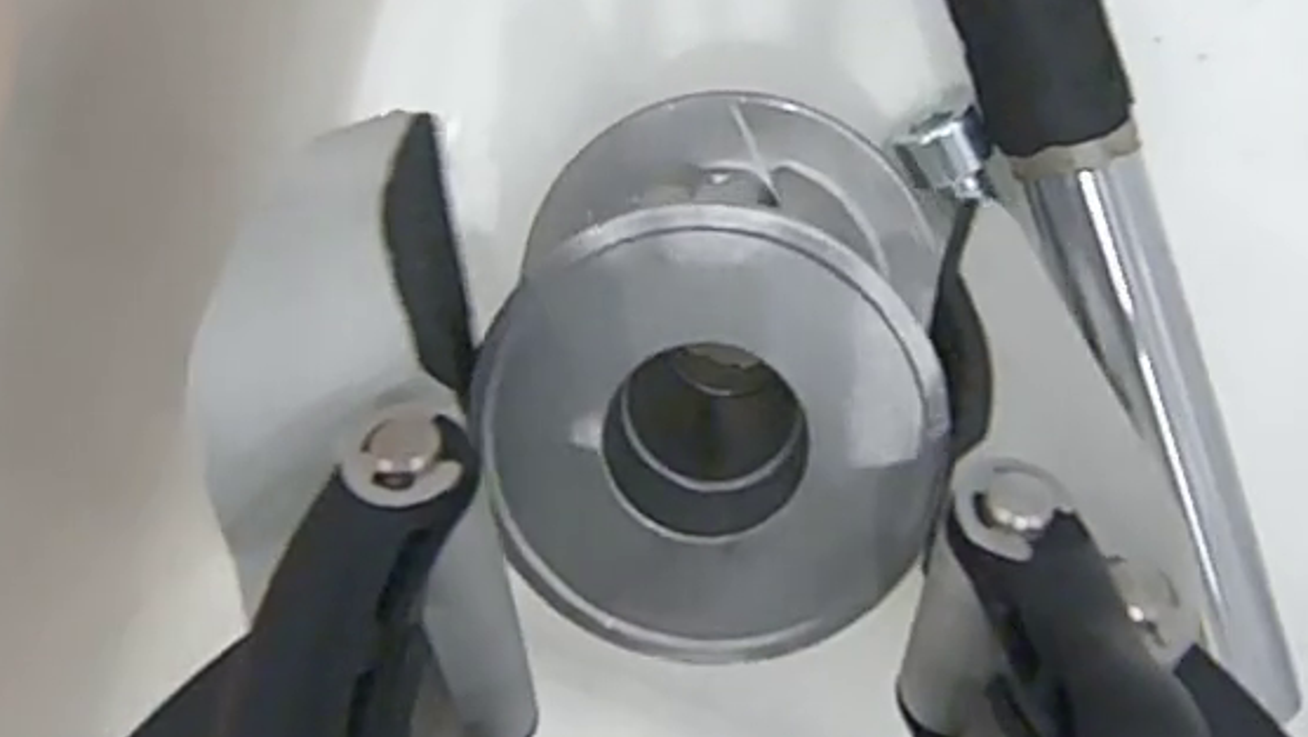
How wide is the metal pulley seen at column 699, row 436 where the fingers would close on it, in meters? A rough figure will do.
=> 0.04 meters
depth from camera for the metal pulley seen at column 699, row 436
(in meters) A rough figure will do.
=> 0.11 meters
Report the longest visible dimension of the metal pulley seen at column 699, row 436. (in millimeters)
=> 62 millimeters
